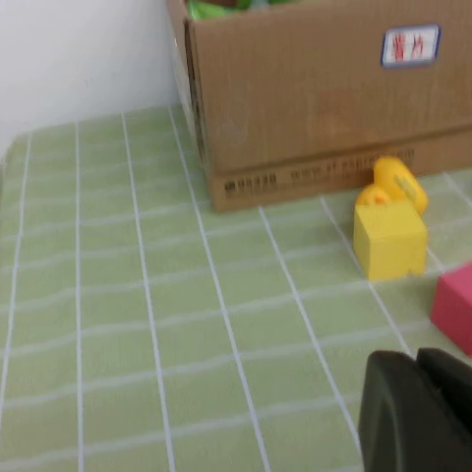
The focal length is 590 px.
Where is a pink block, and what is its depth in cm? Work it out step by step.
Pixel: (461, 314)
Edges: (462, 267), (462, 348)
Size in pixels = 348 − 267 = 81 px
Physical size ≈ 4.8 cm
Depth = focal length × physical size / size in pixels = 590 × 4.8 / 81 = 35.0 cm
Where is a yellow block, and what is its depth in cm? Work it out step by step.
Pixel: (389, 231)
Edges: (386, 204), (395, 277)
Size in pixels = √((395 − 386)² + (277 − 204)²) = 74 px
Physical size ≈ 5.1 cm
Depth = focal length × physical size / size in pixels = 590 × 5.1 / 74 = 40.7 cm
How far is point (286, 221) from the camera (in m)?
0.480
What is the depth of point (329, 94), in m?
0.430
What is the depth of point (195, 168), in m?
0.564
